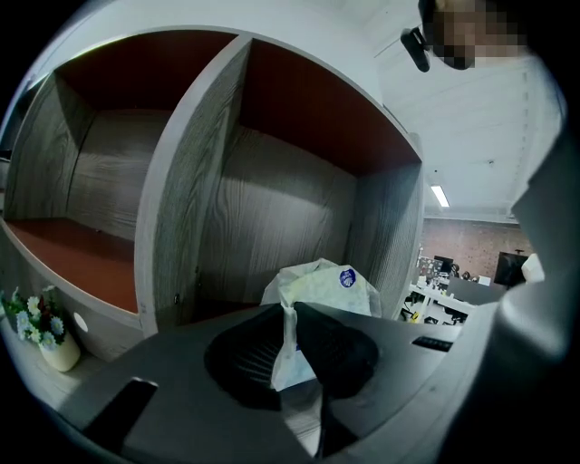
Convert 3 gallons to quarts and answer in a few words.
12 quarts
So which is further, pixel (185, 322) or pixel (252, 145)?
pixel (252, 145)
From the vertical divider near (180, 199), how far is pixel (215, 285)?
roughly 15.3 cm
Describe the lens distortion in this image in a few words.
Strong fisheye curvature with dark corners
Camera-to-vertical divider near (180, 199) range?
roughly 7.1 cm
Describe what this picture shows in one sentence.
A dark gripper holds a crinkled, pale plastic packet in front of a grey wood-grain shelf with reddish-brown surfaces, with a potted bunch of flowers to the left and a cluttered room in the background.
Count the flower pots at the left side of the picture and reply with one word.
One
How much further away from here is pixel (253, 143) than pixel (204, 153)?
roughly 9.1 cm
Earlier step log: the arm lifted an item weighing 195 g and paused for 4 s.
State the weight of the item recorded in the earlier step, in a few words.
195 g
